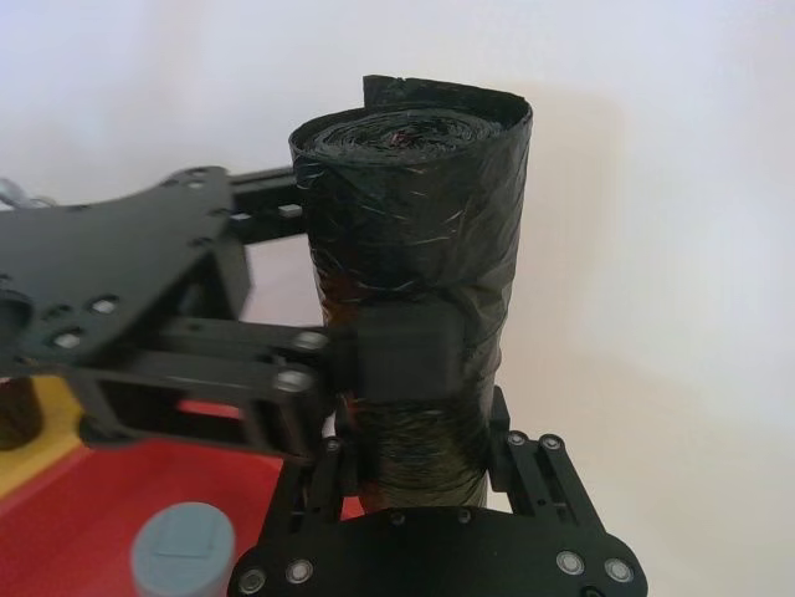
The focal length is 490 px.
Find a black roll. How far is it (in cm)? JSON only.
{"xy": [413, 177], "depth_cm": 8.4}
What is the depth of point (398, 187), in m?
0.085
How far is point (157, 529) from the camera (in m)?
0.251
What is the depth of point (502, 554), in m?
0.101
